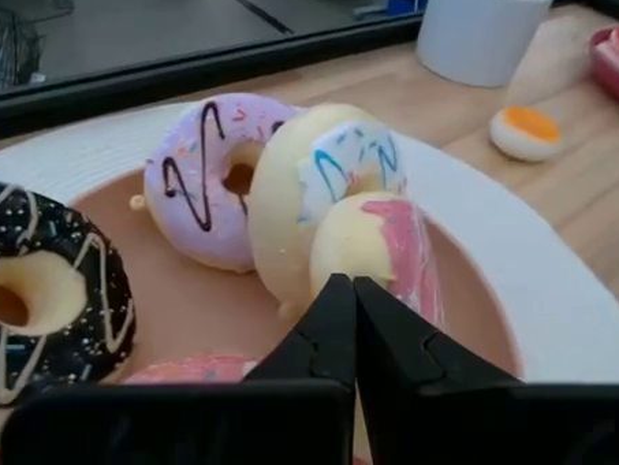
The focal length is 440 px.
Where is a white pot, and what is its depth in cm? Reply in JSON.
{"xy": [480, 22], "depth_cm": 34.6}
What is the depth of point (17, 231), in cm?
13.5
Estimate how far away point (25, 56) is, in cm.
102.8
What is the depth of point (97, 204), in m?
0.214
